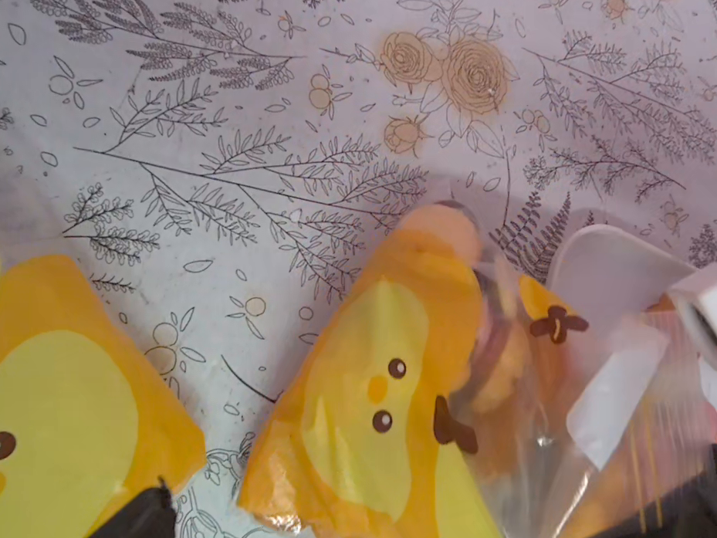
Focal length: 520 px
Input: Which one is farther, camera-wise: the surface at [336, 190] or the surface at [145, 423]?
A) the surface at [145, 423]
B) the surface at [336, 190]
Output: B
Input: Which one is farther, camera-wise: the surface at [153, 159] or the surface at [292, 471]?
A) the surface at [153, 159]
B) the surface at [292, 471]
Output: A
Input: Which one is farther, camera-wise: the surface at [296, 282] or the surface at [83, 395]?
A) the surface at [83, 395]
B) the surface at [296, 282]
Output: B
Input: How far from the camera would you say the surface at [197, 471] is?
A) 39.9 centimetres
B) 12.5 centimetres
C) 71.3 centimetres
D) 22.3 centimetres
Output: D
